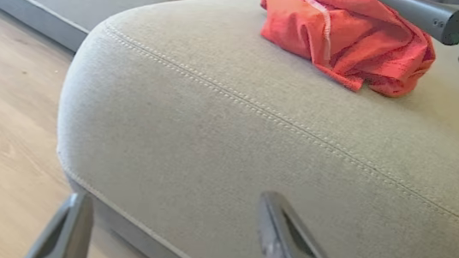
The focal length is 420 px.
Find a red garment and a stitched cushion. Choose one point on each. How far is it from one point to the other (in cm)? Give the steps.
Red garment: pixel (330, 22), depth ≈ 46.0 cm
Stitched cushion: pixel (205, 121), depth ≈ 46.5 cm
Difference in the image plane ≈ 17.5 cm
Depth difference = 46.5 - 46.0 = 0.5 cm
Distance = √(difference in the image plane² + depth difference²) = √(17.5² + 0.5²) = 17.5 cm
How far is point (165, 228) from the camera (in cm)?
54.2
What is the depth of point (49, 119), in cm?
90.6
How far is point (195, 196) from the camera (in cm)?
49.6
